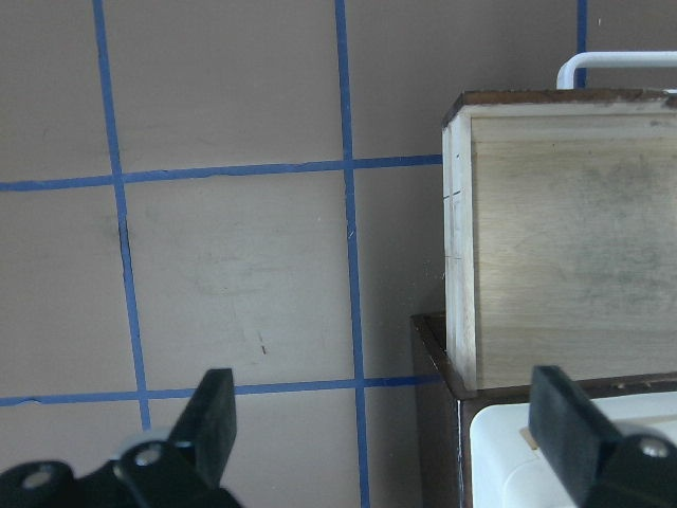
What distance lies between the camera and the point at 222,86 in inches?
19.62

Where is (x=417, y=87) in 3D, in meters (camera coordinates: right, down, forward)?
(0.071, -0.167, 0.499)

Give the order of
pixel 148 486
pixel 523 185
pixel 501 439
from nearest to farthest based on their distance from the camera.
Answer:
pixel 148 486 → pixel 501 439 → pixel 523 185

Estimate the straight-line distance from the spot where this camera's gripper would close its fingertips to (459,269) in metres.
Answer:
0.227

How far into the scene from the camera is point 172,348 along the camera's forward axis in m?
0.534

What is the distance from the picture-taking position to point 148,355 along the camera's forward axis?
21.07 inches

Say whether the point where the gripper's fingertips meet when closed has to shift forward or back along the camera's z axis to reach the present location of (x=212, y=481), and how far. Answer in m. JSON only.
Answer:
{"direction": "back", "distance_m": 0.043}

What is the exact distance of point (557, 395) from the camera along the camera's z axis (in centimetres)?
12.3

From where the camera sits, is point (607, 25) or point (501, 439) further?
point (607, 25)

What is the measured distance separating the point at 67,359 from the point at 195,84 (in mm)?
325

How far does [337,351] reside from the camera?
0.535m

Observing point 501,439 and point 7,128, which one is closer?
point 501,439

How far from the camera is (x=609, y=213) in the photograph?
40.0 cm

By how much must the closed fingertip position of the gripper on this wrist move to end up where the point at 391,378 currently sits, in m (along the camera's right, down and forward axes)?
(0.037, 0.099, 0.381)

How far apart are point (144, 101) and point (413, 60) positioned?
0.899 feet

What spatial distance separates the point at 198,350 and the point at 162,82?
282 millimetres

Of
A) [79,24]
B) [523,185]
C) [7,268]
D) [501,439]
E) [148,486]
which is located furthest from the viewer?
[7,268]

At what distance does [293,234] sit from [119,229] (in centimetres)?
18.3

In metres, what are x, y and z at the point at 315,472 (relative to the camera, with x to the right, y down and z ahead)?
(-0.035, 0.246, 0.554)

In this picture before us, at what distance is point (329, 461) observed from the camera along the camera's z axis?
552mm

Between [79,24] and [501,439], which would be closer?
[501,439]

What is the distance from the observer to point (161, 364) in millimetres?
537

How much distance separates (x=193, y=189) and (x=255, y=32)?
0.170 m

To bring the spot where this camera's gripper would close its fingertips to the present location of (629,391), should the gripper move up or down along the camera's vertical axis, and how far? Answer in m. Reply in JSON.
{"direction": "down", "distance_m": 0.053}

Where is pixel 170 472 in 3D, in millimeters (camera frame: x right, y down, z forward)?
(-33, 41, 93)

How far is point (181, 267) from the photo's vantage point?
1.714 feet

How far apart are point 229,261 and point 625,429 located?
38.3 centimetres
